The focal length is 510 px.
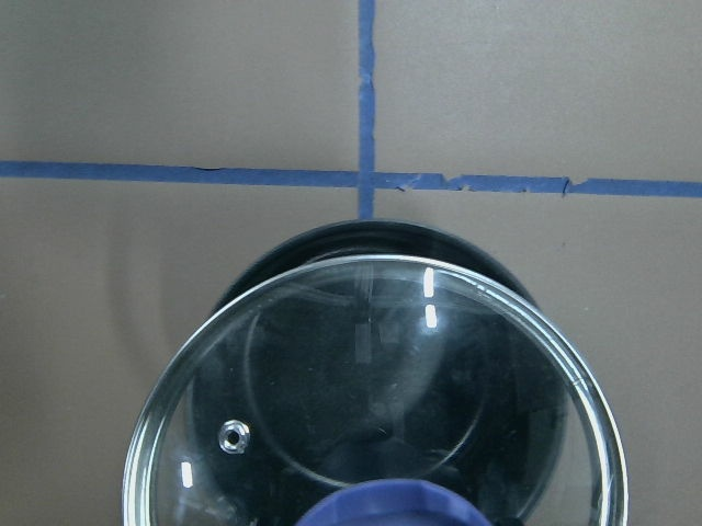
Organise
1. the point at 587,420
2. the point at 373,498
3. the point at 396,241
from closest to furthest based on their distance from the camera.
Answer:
the point at 373,498 → the point at 587,420 → the point at 396,241

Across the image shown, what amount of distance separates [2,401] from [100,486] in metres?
0.079

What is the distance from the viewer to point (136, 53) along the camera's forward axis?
0.308 metres

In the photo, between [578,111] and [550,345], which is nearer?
[550,345]

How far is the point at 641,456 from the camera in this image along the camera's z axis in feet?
1.077

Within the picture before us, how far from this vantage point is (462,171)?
0.317 m

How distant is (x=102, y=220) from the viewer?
31.1 cm

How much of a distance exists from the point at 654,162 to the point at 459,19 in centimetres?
15.2

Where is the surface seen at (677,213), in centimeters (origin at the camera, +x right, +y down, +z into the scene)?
(20.7, -3.4, 32.3)

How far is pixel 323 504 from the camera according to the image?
17.2 cm

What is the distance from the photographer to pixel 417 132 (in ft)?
1.034

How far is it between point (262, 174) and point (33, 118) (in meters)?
0.142

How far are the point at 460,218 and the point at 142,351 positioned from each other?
0.699 ft

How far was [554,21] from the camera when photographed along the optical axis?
1.034 feet

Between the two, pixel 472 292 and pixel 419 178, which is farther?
pixel 419 178

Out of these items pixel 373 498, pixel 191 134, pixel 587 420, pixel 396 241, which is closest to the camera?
pixel 373 498

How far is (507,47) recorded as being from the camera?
31.5cm

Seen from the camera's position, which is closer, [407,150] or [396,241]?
[396,241]

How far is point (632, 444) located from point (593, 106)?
0.217m

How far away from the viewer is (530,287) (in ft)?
1.053

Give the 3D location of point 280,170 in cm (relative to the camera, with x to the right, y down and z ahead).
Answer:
(-4.4, -5.9, 31.3)

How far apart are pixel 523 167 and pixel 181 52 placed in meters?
0.221

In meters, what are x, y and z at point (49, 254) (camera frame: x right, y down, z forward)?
(-0.184, -0.007, 0.310)
